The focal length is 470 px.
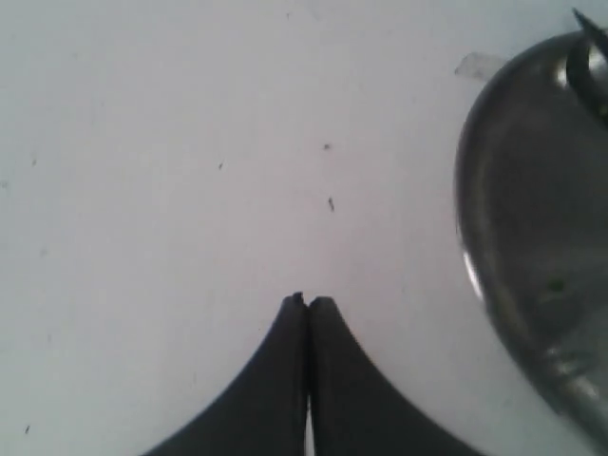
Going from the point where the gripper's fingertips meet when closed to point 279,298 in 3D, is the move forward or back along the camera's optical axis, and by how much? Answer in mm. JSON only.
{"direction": "forward", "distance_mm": 82}

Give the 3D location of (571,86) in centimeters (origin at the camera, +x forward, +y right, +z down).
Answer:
(27.8, 15.8, -7.0)

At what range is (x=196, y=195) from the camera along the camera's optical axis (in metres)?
0.22

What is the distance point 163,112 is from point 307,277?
109 millimetres

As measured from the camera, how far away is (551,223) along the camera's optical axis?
23.8cm

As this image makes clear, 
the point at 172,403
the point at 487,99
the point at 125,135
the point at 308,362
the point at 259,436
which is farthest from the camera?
the point at 487,99

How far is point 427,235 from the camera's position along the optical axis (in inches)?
8.88

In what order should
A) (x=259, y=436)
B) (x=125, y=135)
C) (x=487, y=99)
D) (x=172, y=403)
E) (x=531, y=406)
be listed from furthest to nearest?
(x=487, y=99), (x=125, y=135), (x=531, y=406), (x=172, y=403), (x=259, y=436)

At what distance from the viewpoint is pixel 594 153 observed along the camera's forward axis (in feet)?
0.86

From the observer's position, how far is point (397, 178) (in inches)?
9.31

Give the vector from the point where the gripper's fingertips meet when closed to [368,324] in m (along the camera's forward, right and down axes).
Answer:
(0.083, 0.027, 0.019)

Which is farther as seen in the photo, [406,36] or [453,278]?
[406,36]

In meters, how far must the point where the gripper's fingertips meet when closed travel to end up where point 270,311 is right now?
0.08

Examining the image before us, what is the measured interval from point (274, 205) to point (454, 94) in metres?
0.12

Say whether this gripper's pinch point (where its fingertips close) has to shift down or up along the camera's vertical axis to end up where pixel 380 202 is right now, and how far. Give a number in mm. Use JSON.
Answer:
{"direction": "up", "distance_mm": 34}

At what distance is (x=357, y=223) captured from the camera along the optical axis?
0.730 feet

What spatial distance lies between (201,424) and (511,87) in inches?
10.09

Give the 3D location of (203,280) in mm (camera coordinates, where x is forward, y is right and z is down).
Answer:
(200, -42, 32)

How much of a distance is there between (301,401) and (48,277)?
155 mm

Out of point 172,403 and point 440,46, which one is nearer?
point 172,403

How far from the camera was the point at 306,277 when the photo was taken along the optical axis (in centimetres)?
20.8

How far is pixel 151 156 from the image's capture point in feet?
0.73

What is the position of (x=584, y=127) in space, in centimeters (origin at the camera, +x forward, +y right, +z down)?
(26.9, 16.0, -4.5)

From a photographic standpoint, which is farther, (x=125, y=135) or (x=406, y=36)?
(x=406, y=36)

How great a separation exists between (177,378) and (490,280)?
5.67 inches

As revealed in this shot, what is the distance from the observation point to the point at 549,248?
23.2 cm

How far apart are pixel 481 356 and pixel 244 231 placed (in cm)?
11.7
